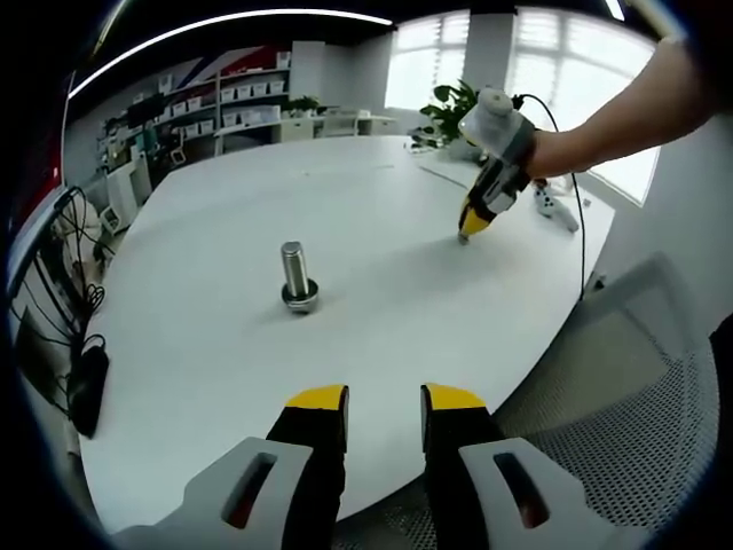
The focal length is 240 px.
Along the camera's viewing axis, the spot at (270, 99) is 3.606 metres out.
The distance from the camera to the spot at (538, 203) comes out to 0.555 metres.
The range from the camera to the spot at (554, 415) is 0.150 metres.
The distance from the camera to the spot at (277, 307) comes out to 0.228 metres.
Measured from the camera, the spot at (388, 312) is 0.238 metres away.
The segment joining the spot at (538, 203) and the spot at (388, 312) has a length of 0.593 metres.
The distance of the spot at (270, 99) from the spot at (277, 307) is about 5.495 metres.
